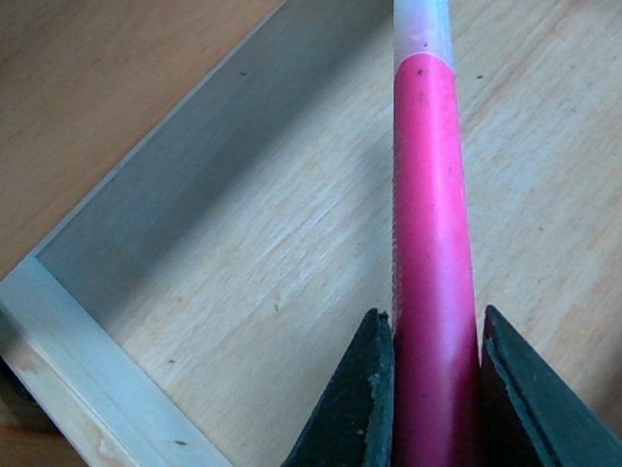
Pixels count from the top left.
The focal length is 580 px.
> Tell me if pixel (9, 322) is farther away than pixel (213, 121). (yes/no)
No
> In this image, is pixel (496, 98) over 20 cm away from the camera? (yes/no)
Yes
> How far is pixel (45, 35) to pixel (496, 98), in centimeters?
20.3 cm
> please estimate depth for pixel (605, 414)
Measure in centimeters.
19.5 cm
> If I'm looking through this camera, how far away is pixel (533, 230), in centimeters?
23.3 cm
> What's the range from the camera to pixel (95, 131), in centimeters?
14.8 cm
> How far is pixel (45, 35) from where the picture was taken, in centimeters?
12.3 cm
